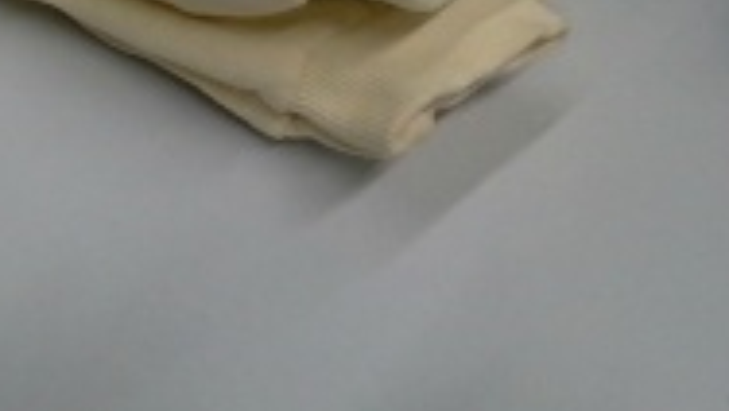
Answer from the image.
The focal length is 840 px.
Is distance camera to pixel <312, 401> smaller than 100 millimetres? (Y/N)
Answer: N
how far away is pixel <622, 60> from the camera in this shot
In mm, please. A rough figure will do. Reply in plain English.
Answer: Close to 290 millimetres.
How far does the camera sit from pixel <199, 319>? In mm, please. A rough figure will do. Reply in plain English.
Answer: The depth is 191 millimetres.
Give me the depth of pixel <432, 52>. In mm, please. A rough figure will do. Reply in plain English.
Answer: Maybe 220 millimetres.
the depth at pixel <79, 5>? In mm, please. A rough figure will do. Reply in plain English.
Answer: Maybe 222 millimetres.
